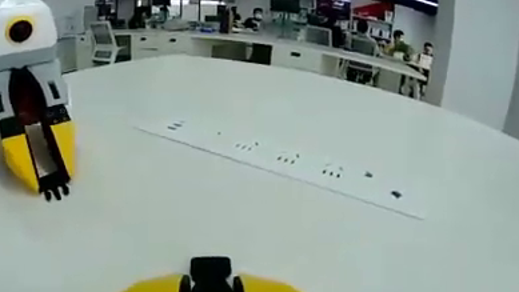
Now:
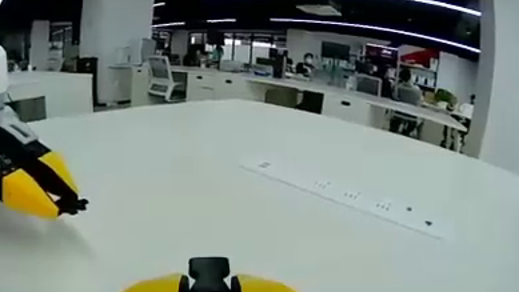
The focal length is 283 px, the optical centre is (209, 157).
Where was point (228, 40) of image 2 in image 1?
[175, 1]
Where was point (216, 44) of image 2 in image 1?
[162, 5]
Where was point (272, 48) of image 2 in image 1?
[220, 5]
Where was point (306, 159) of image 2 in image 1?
[233, 115]
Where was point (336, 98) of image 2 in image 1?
[286, 49]
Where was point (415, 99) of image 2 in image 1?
[370, 49]
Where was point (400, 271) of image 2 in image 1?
[357, 284]
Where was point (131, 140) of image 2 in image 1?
hidden
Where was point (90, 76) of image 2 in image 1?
hidden
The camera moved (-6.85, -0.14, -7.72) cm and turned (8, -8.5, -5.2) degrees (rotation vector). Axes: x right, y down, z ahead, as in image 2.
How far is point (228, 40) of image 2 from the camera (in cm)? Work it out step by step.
In image 1: (175, 1)
Lens distortion: too large to triangulate
Depth by eye ≈ 521.0 cm
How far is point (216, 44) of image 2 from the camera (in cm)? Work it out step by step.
In image 1: (162, 5)
Lens distortion: too large to triangulate
Depth by eye ≈ 503.8 cm
